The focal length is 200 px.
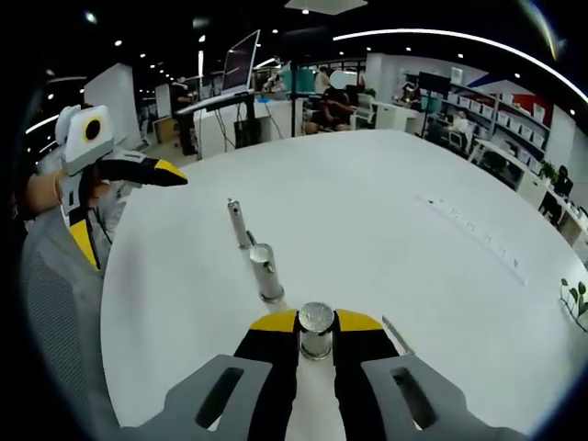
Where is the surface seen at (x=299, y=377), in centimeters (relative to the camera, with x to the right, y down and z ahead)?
(-0.5, 12.4, 12.3)

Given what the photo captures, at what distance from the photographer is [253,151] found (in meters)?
0.511

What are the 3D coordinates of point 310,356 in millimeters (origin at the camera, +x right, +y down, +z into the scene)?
(3, 106, 131)

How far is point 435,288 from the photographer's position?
18.4 centimetres

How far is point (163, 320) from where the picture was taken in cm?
14.7

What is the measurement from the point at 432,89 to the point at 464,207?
148.42 inches

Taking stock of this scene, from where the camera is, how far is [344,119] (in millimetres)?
2104

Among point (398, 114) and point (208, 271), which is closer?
point (208, 271)

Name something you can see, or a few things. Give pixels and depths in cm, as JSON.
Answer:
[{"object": "white power strip", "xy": [473, 233], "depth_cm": 25.4}, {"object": "loose cotter pin", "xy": [397, 333], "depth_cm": 14.8}]

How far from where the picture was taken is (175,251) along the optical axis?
0.732 ft

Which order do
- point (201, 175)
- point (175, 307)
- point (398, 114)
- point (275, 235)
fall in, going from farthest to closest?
point (398, 114)
point (201, 175)
point (275, 235)
point (175, 307)

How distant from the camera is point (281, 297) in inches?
7.21

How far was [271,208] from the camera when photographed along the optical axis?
299mm

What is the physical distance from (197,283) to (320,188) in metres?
0.252

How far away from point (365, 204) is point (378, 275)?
14.1 cm

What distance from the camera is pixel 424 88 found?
8.172ft

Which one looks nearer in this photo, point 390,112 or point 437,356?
point 437,356

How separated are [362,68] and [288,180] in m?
5.945
